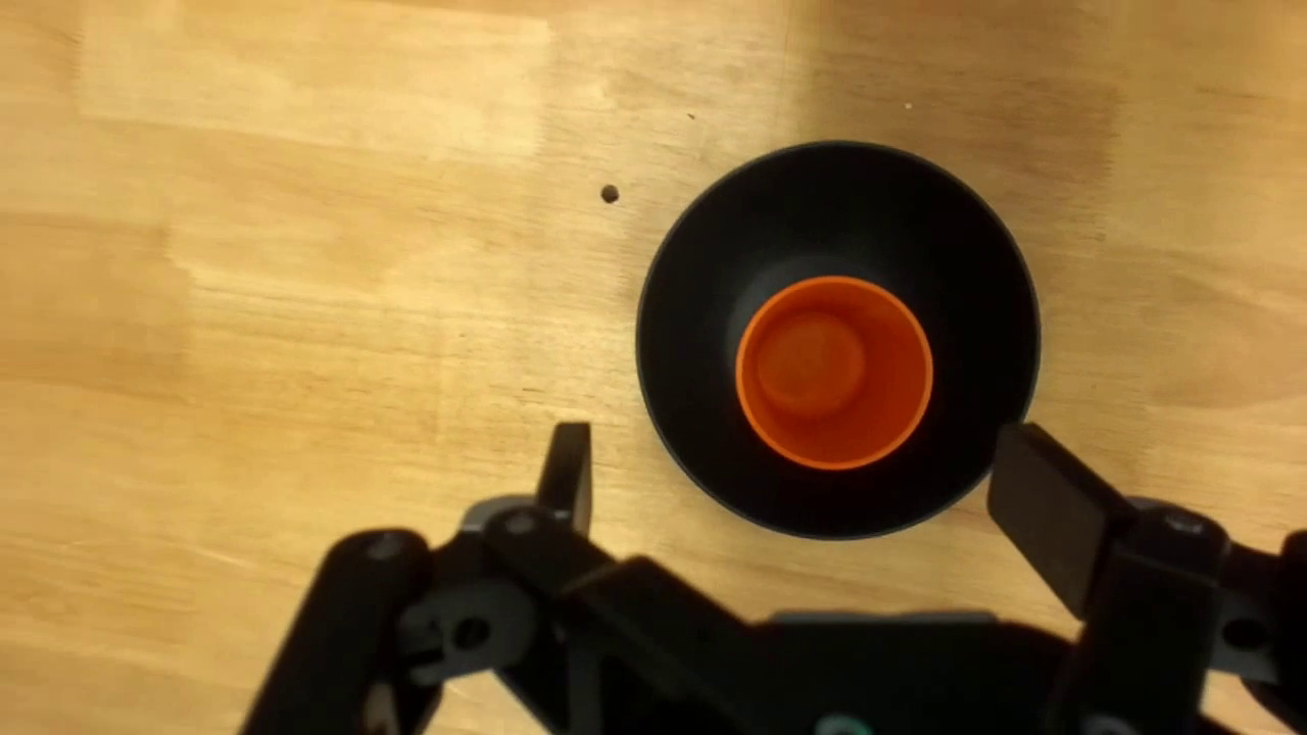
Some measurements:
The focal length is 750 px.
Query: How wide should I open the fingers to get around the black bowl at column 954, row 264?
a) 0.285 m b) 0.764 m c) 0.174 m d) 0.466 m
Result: c)
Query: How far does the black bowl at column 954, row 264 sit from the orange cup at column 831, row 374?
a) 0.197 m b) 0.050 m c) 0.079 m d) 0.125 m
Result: c)
